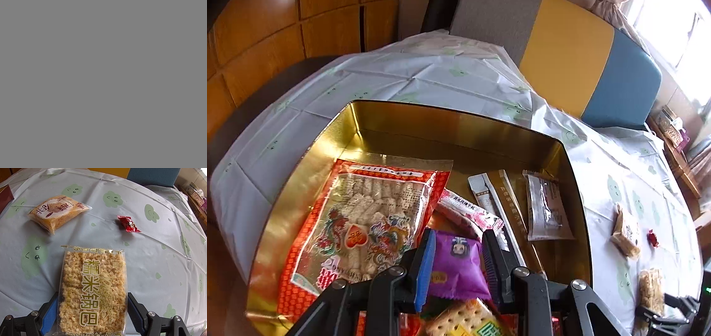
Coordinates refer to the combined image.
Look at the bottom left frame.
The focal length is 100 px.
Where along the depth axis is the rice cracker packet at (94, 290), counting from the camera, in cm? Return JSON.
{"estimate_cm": 9.4}
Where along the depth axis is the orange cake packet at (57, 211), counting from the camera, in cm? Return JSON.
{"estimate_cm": 12.7}
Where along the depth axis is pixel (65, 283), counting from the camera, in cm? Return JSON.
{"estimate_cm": 9.3}
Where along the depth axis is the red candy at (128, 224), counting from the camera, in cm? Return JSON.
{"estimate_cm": 15.7}
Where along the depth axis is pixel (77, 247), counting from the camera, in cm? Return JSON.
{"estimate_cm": 11.5}
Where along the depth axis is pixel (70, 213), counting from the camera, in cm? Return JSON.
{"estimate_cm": 13.6}
